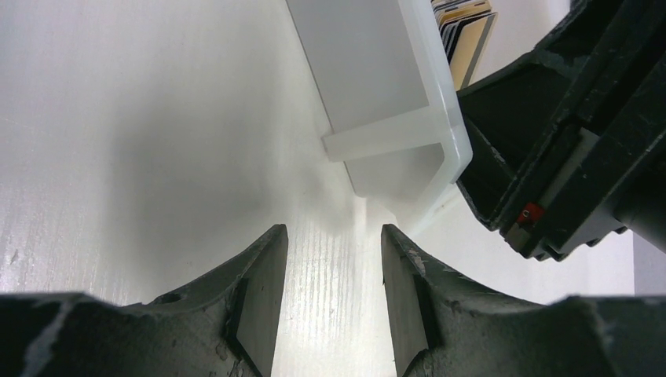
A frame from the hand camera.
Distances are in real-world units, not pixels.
Measured point to point, the spot at (308, 139) and the spot at (426, 258) are 10.0 cm apart.
The spot at (275, 232) sits 13.0 cm from the camera.
The straight-line distance between the spot at (268, 312) and the spot at (275, 232) is 3.4 cm.
The straight-line distance between the spot at (647, 284) and the spot at (563, 149) is 62.4 cm.
The depth at the spot at (563, 149) is 10.1 cm.
The distance from the camera to the spot at (129, 118) is 13.1 cm.
